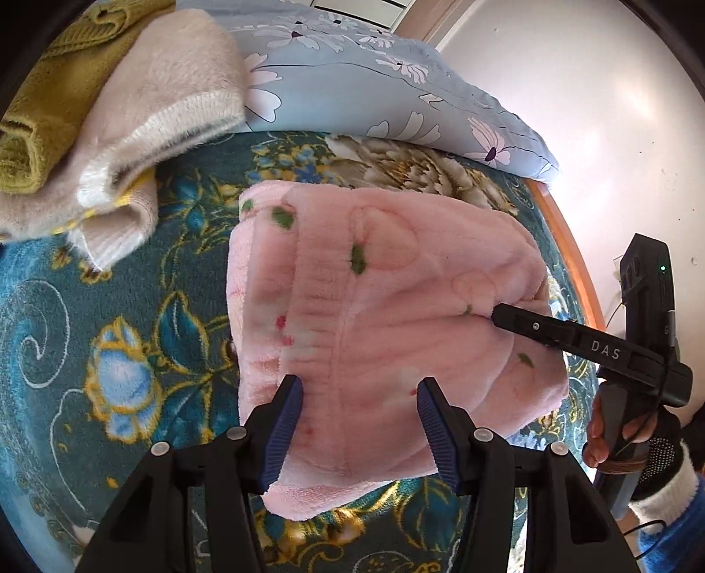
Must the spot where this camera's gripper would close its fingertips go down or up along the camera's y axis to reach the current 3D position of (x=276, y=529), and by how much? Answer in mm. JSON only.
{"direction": "down", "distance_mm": 118}

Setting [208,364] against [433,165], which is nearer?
[208,364]

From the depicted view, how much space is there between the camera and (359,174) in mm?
281

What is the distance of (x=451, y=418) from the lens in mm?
85

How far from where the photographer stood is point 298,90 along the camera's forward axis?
23.3 centimetres

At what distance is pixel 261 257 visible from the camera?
11.9 cm

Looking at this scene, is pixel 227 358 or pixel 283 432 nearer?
pixel 283 432

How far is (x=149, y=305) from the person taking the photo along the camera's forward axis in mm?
158

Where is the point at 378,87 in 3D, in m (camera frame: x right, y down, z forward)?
(0.032, -0.316, 0.287)

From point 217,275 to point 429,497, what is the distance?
0.820 ft

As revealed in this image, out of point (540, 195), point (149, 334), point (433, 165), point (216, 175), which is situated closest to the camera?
point (149, 334)

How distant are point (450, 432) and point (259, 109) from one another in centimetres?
31.8

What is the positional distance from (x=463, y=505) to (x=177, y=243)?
0.34m

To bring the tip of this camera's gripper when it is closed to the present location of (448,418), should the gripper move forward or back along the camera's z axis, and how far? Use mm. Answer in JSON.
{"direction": "back", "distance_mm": 45}

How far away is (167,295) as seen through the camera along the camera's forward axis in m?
0.17

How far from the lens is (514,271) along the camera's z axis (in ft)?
0.61

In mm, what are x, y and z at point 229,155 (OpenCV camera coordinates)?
(-130, -159, 224)

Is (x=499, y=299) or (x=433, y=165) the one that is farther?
(x=433, y=165)

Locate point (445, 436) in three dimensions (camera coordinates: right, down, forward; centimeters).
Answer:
(2.9, 4.2, 8.0)

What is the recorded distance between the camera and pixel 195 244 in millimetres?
186

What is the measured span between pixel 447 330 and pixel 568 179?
58.95 inches

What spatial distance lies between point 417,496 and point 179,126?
1.182ft

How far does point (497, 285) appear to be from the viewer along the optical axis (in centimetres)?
18.2

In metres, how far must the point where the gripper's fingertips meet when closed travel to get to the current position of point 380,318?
0.04

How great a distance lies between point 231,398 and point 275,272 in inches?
3.90

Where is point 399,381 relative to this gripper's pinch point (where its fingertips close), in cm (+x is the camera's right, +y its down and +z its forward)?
(2.3, 0.2, 0.8)

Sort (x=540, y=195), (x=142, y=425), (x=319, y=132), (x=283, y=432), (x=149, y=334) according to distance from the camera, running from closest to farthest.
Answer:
(x=283, y=432) < (x=142, y=425) < (x=149, y=334) < (x=319, y=132) < (x=540, y=195)
